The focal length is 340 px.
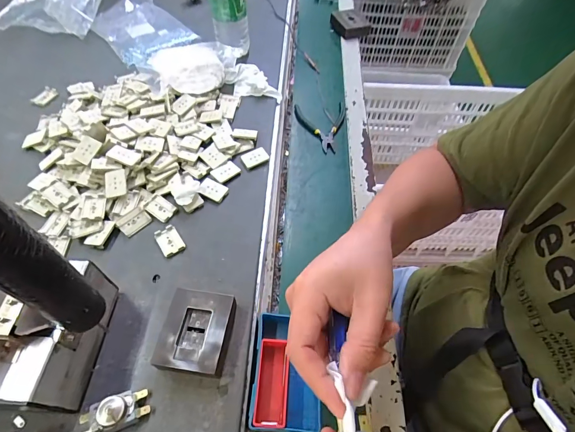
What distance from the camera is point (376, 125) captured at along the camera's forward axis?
1011 millimetres

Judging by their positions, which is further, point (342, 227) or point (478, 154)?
point (342, 227)

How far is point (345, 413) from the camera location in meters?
0.198

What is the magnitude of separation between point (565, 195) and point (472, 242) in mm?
707

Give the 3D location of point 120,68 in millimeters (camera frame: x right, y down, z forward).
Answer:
(-306, -269, 630)

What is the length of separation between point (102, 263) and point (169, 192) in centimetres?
12.2

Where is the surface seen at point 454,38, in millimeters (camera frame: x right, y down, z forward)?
(714, -758, 1466)

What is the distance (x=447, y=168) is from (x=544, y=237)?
0.399ft

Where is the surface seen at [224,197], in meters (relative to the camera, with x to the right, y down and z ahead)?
(-0.087, -0.026, 0.475)

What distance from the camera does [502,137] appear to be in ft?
1.060

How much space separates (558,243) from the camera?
0.903 feet

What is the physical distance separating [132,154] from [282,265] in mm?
258

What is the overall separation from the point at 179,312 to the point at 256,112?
356 millimetres

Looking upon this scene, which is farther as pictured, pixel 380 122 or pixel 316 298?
pixel 380 122

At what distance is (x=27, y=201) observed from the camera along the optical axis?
45.5 cm

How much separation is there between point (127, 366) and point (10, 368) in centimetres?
10.3

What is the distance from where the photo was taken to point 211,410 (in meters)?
0.331

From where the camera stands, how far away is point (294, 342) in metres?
0.212

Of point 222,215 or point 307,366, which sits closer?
point 307,366

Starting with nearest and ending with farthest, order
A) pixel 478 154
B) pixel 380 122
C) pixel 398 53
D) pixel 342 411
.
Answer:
pixel 342 411 < pixel 478 154 < pixel 380 122 < pixel 398 53

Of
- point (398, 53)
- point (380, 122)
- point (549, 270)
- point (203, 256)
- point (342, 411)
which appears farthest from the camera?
point (398, 53)

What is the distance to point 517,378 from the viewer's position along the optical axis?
0.322m

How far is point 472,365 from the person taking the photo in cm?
35.2
